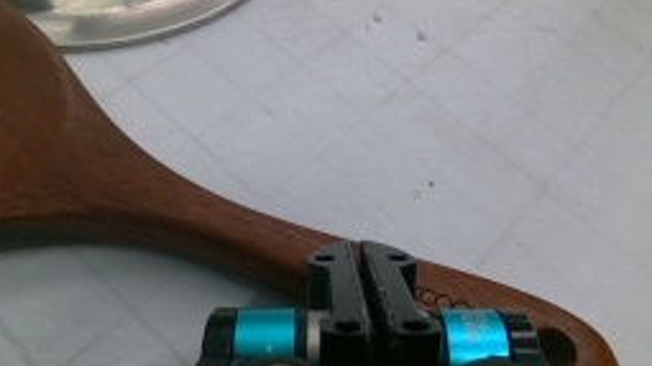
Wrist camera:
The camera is 11.1 cm above the tabletop.
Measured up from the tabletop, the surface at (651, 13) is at 0.0 cm.
